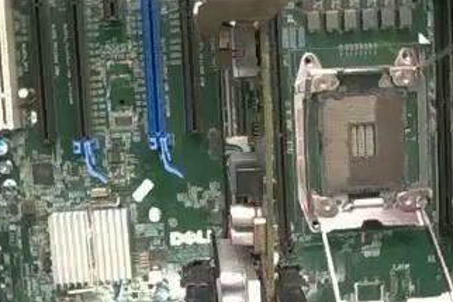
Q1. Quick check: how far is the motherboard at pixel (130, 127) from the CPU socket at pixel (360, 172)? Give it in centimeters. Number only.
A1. 13.3

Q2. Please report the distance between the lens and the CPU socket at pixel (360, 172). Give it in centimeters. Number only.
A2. 31.5

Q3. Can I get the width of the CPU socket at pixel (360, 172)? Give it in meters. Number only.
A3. 0.075

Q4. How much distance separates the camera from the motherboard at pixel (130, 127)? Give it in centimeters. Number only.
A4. 31.1

